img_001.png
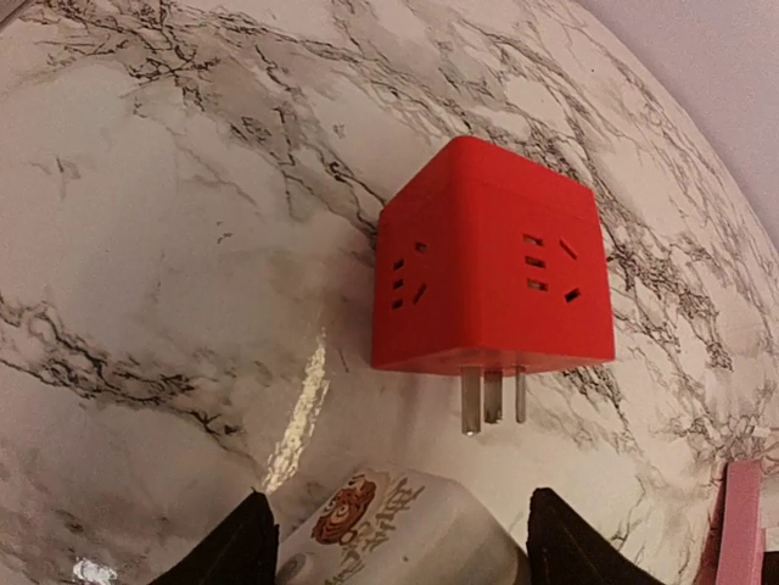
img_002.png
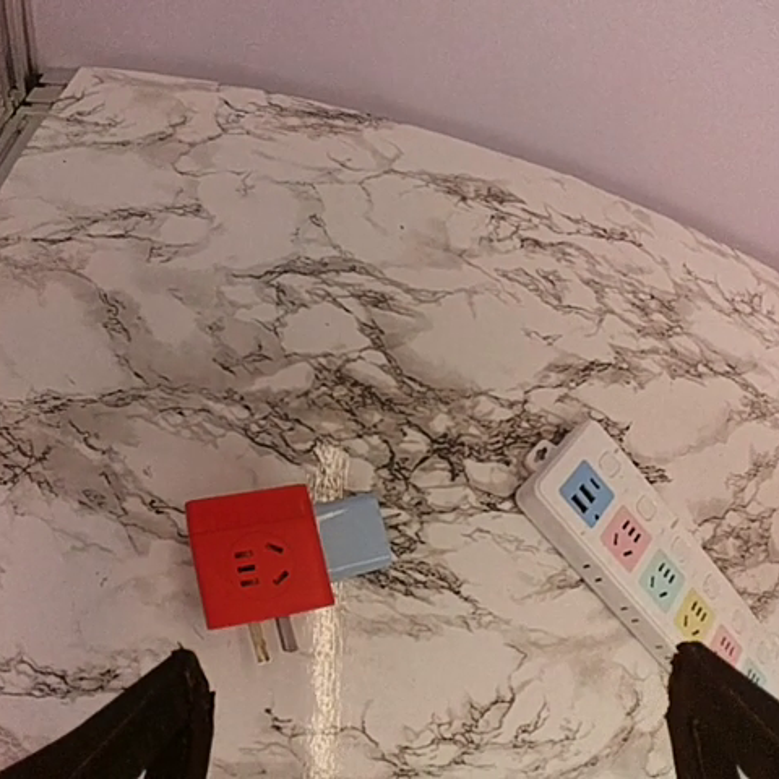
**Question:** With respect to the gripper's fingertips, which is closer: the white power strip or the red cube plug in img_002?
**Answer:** The red cube plug.

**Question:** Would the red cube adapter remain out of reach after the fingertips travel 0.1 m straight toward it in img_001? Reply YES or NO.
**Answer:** NO.

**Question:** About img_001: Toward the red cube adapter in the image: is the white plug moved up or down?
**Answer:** Up.

